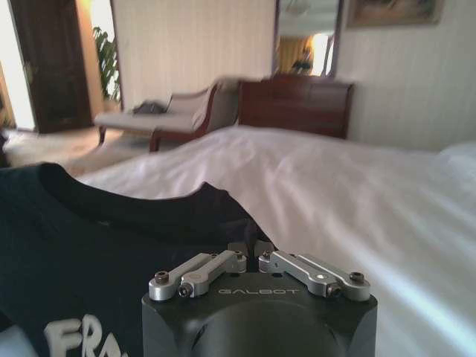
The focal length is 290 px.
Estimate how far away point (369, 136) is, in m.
3.150
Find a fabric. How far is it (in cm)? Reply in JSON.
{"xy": [384, 213], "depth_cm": 64.2}
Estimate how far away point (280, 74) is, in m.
3.303
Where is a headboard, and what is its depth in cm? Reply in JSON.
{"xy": [303, 103], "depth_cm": 288.0}
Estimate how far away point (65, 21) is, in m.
4.298
